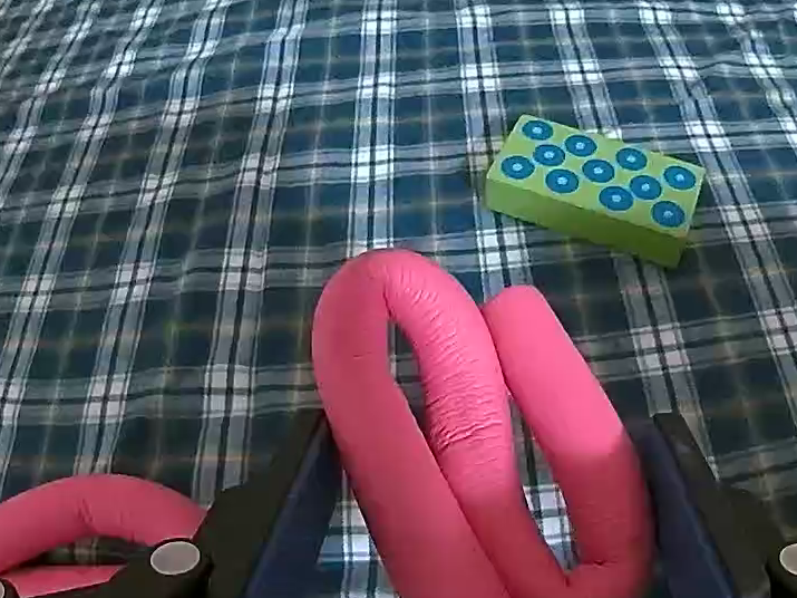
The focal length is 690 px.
The actual length of the small dotted green brick at x=554, y=176 is close to 2.3 inches.
The small dotted green brick at x=554, y=176 lies at roughly 7.7 inches from the camera.
The 3D distance between the small dotted green brick at x=554, y=176 and the plaid cloth at x=10, y=241 comes to 7.4 inches.
